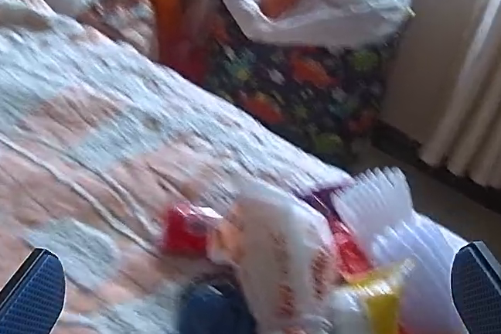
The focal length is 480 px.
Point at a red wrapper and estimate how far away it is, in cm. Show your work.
Position in the image: (185, 225)
Opposite edges: (182, 254), (196, 205)
Apparent size = √((196 − 182)² + (254 − 205)²) = 51 px
True size ≈ 3.3 cm
Distance = focal length × true size / apparent size = 480 × 3.3 / 51 = 31.1 cm
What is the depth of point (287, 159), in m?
0.44
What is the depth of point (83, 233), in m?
0.29
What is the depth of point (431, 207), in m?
1.39
